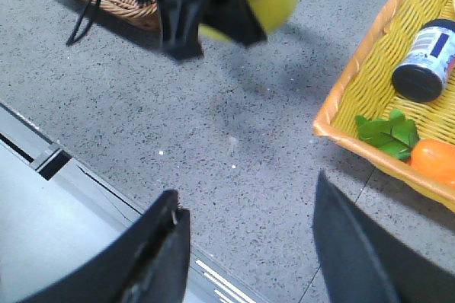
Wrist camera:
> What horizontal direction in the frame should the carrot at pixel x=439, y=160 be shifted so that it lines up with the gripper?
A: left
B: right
A: left
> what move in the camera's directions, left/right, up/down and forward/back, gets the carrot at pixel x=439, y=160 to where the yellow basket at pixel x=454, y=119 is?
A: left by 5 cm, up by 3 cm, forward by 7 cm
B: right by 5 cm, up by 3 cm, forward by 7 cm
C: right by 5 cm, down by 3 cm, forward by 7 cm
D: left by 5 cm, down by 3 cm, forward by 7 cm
B: right by 5 cm, up by 3 cm, forward by 7 cm
